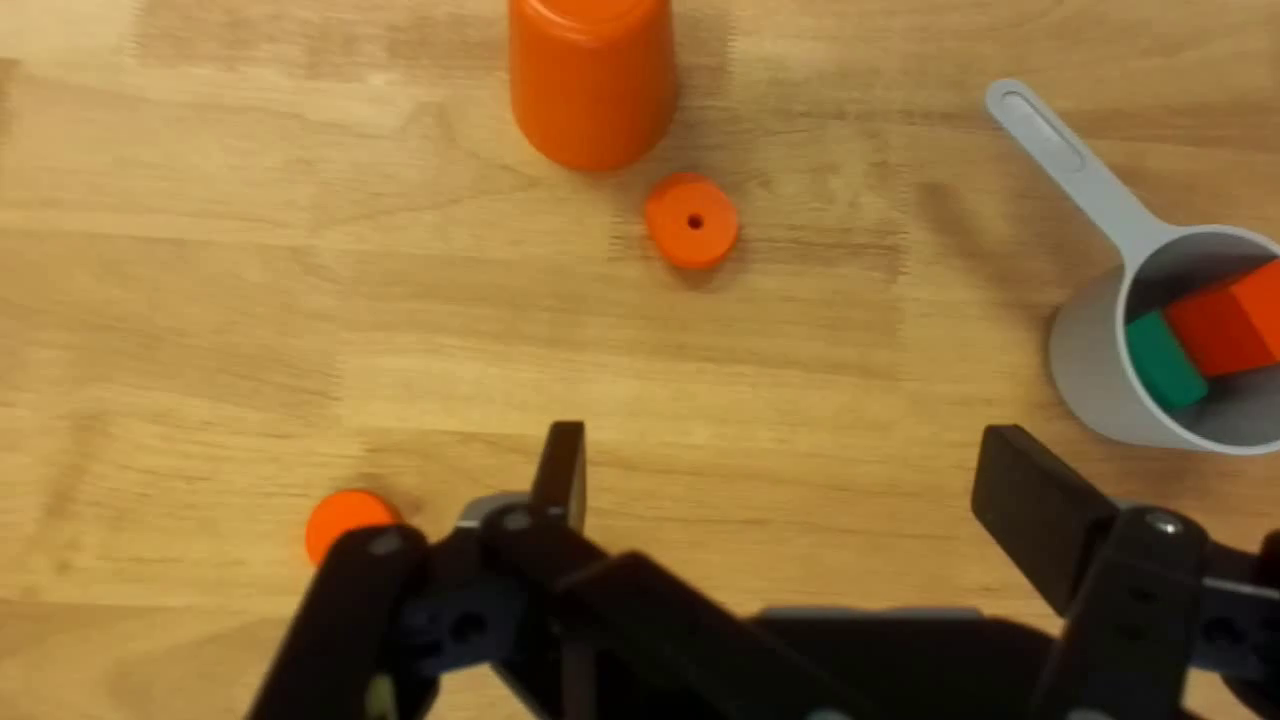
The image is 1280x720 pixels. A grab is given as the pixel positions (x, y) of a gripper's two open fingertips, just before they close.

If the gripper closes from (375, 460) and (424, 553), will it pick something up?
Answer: No

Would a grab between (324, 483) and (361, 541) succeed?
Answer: Yes

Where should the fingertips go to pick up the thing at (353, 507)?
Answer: [[321, 474], [365, 549]]

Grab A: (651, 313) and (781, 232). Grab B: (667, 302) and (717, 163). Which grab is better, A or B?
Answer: B

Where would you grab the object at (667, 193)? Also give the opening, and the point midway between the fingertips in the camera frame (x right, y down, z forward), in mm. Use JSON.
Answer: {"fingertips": [[638, 273], [728, 183]], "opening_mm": 58, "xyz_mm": [18, -60, 323]}

